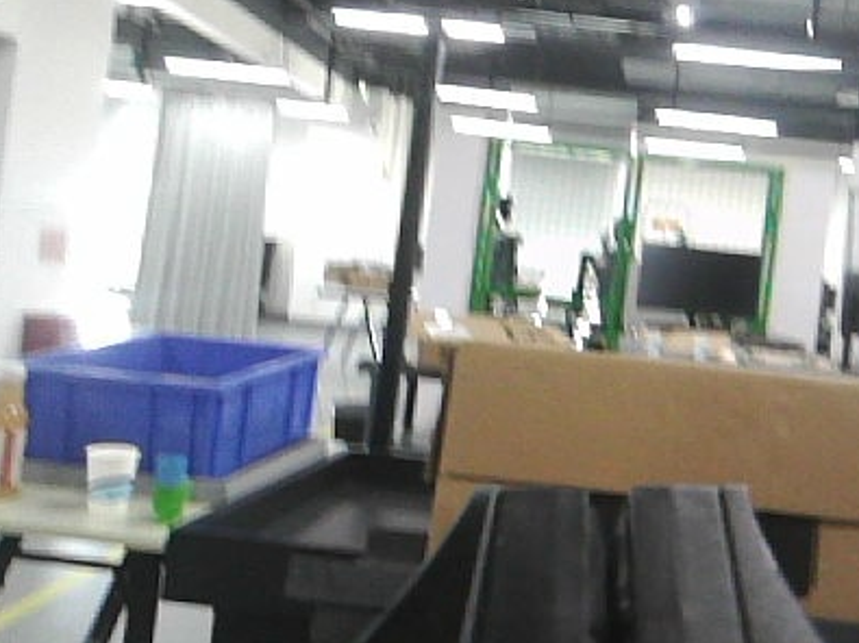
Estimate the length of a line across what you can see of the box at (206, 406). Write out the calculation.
Real span ~ 43.9 cm
Opposite edges: (26, 389), (310, 417)
Span in pixels = sqrt((310 - 26)**2 + (417 - 389)**2) = 285 px
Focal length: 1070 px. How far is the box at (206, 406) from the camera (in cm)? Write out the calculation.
Depth = focal length * real span / span in pixels = 1070 * 43.9 / 285 = 164.8 cm
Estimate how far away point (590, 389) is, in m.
0.985
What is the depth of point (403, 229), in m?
1.962
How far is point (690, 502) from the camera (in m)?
0.099
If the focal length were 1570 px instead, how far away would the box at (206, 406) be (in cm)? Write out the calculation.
Depth = focal length * real span / span in pixels = 1570 * 43.9 / 285 = 241.8 cm
